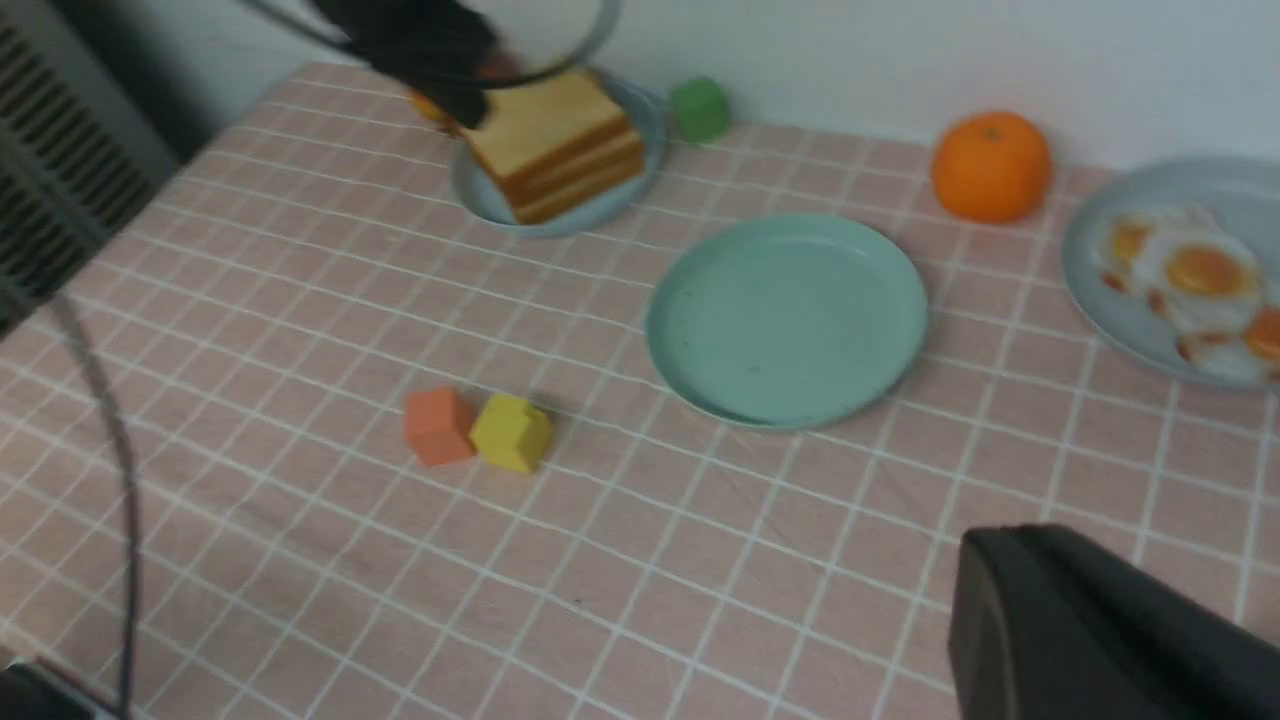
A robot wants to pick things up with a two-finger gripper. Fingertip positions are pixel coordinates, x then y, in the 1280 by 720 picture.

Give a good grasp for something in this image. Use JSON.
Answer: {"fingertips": [[493, 493], [550, 399]]}

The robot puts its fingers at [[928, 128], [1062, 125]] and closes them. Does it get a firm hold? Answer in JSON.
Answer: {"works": false, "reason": "misses"}

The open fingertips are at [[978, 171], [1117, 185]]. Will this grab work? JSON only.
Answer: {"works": false, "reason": "finger_hits_object"}

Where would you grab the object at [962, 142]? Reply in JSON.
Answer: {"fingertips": [[921, 171], [1060, 174]]}

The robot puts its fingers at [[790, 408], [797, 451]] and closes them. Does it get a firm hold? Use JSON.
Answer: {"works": true}

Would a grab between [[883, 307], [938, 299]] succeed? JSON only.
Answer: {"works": true}

